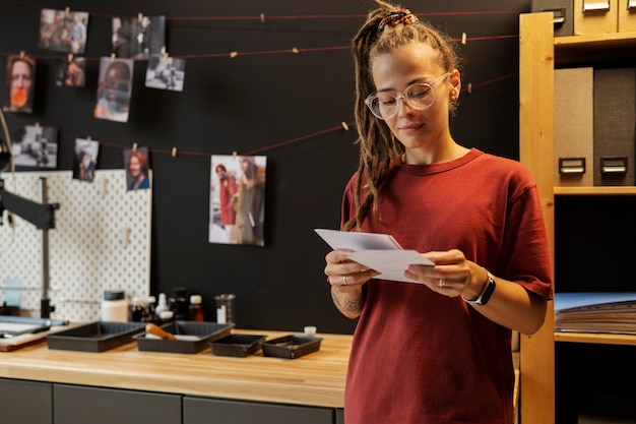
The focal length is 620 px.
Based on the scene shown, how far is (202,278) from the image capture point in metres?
2.59

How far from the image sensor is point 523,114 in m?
1.73

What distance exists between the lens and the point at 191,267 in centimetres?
260

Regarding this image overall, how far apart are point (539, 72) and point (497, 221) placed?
0.66 metres

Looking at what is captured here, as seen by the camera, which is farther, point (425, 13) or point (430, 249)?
point (425, 13)

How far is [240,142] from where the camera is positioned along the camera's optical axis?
8.30ft

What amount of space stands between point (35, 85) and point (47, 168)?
0.38 meters

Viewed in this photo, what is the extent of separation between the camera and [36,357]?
2.12 meters

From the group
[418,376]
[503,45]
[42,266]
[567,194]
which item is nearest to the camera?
[418,376]

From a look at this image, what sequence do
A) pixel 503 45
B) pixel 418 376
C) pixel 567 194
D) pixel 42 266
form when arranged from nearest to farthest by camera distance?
1. pixel 418 376
2. pixel 567 194
3. pixel 503 45
4. pixel 42 266

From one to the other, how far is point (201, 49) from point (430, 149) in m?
1.50

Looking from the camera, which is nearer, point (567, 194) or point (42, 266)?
point (567, 194)

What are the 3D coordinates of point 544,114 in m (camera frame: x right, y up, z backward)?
(0.63, 0.27, -1.73)

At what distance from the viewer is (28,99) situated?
2803mm

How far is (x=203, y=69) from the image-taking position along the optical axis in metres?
2.58

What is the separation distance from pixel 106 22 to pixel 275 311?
4.81 ft

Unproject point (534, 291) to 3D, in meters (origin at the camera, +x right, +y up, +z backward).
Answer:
(0.43, -0.16, -1.23)

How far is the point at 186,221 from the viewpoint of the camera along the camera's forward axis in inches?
103

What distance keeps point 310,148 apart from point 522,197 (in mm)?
1270

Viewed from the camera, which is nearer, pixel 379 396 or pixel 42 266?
pixel 379 396

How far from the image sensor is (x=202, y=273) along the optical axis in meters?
2.59

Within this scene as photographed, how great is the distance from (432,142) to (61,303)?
203 centimetres

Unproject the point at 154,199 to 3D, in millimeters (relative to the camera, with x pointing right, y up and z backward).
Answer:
(-699, 52, -2648)
